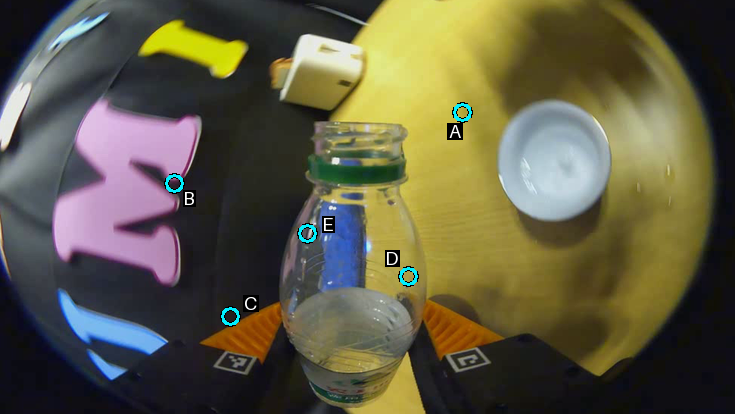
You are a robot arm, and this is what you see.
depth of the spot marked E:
82 mm
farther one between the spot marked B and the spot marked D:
the spot marked B
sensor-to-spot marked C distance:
349 mm
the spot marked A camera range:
248 mm
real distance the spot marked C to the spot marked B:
291 mm
